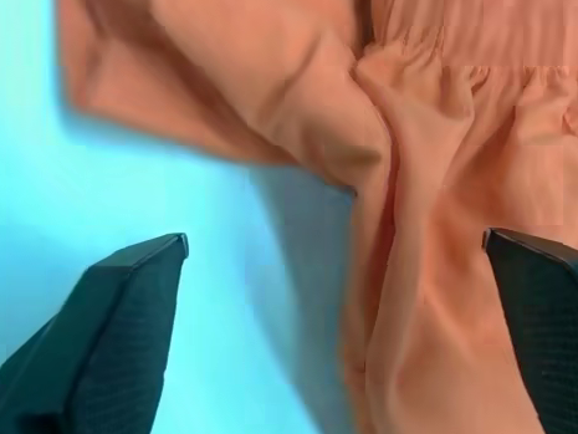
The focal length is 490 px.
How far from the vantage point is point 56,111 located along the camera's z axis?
0.116 meters

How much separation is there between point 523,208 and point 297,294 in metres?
0.067

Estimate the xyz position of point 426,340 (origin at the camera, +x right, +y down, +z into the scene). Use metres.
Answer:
(0.035, 0.031, 0.123)

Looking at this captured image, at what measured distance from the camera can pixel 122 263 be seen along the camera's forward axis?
0.080 metres

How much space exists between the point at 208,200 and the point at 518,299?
78 millimetres

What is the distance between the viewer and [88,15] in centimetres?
11.4

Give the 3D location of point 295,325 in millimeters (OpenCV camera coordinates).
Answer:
(2, 30, 136)

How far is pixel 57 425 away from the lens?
0.191 ft

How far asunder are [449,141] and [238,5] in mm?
62

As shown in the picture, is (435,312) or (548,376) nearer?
(548,376)

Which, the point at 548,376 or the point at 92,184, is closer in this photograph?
the point at 548,376

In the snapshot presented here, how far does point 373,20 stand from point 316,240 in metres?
0.066

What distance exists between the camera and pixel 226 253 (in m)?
0.131

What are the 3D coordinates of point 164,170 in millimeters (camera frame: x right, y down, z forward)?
(-31, -12, 126)

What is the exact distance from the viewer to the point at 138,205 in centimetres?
12.2

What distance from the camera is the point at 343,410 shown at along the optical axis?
14.0 centimetres

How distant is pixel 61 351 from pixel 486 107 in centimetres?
12.4

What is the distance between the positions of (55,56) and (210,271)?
0.063 meters

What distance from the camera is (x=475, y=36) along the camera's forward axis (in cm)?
13.7

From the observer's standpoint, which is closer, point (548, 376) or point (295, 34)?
point (548, 376)

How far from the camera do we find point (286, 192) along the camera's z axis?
139 mm
